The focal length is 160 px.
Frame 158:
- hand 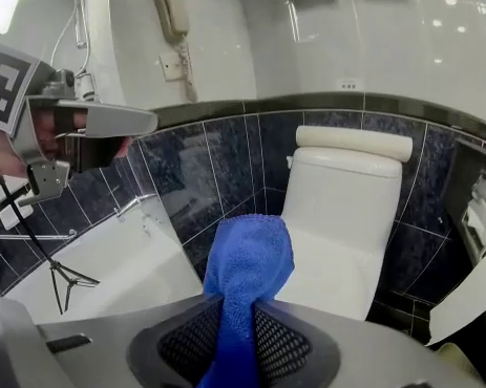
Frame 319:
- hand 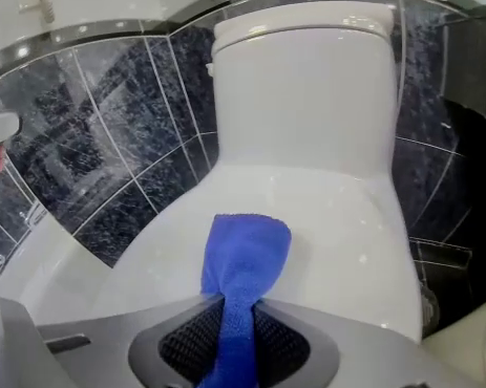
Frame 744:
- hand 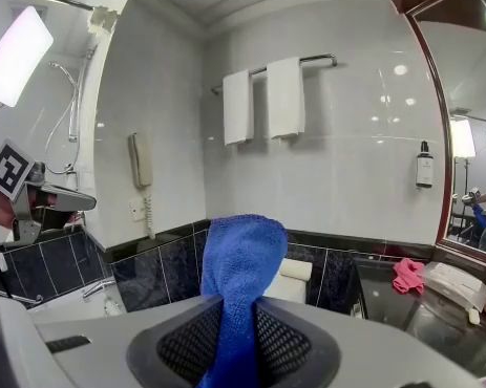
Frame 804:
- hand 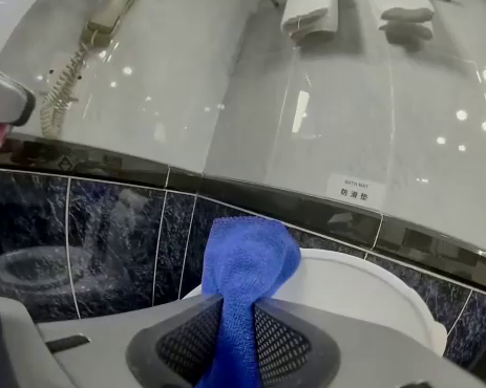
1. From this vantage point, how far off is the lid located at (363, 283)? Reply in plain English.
It's about 8.4 centimetres away.
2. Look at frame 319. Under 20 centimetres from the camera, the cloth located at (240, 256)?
Yes.
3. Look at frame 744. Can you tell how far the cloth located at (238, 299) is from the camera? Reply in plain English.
Roughly 8.6 centimetres.
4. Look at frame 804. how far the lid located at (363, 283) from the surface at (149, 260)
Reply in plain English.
That's roughly 48.0 centimetres.
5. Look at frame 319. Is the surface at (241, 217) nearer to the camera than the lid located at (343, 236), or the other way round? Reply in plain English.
The surface at (241, 217) is the nearer one.
